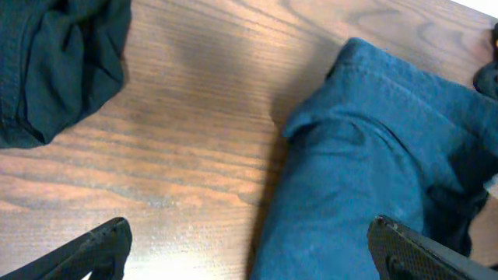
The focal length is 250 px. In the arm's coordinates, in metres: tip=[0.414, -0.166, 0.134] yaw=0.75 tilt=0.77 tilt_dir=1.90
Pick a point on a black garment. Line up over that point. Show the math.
Black garment: at (54, 63)
Going straight down, the gripper lands at: (189, 211)
Offset right in the picture ≈ -0.106 m
Offset up in the picture ≈ 0.102 m
Picture right, in the arm's axes = (cos(yaw), sin(yaw)) = (cos(0.75), sin(0.75)) = (0.732, 0.682)
Picture up, in the arm's axes = (-sin(yaw), cos(yaw)) = (-0.682, 0.732)
Move = offset right × picture right + offset up × picture up = -0.106 × (0.732, 0.682) + 0.102 × (-0.682, 0.732) = (-0.147, 0.002) m
New position = tip + move = (0.414, -0.166) + (-0.147, 0.002) = (0.267, -0.164) m
Length of the move = √((-0.147)² + 0.002²) = 0.147 m
Lined up before the move (within 0.02 m)? 0.147 ≥ 0.02, so no
